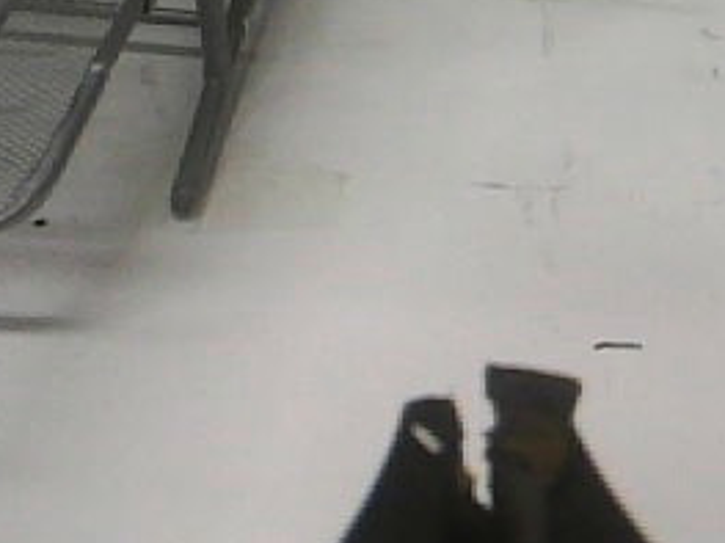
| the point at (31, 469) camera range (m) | 0.404 |
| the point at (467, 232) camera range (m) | 0.460 |
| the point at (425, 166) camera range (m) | 0.484 |
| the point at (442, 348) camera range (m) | 0.427 |
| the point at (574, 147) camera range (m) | 0.488 |
